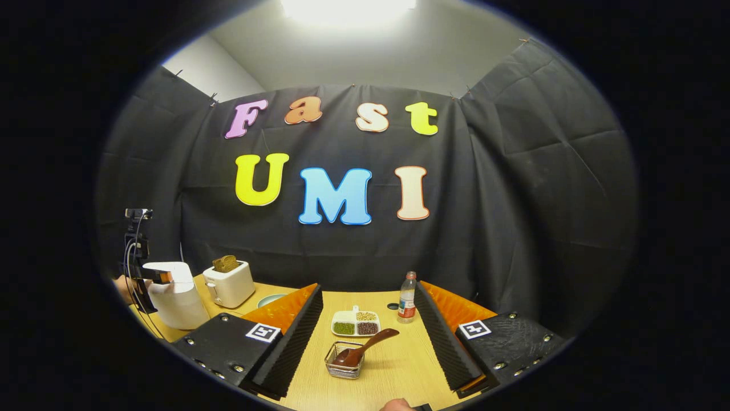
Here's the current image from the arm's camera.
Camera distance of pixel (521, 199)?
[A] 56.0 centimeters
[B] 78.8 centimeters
[A]
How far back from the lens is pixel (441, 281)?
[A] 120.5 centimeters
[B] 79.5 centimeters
[B]
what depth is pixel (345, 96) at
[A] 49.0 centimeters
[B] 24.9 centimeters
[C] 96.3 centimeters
[C]
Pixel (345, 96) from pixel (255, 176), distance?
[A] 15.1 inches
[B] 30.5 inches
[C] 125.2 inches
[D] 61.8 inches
[B]
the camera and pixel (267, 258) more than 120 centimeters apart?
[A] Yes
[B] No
[B]
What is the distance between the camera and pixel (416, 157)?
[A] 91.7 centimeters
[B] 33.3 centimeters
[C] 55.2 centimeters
[A]
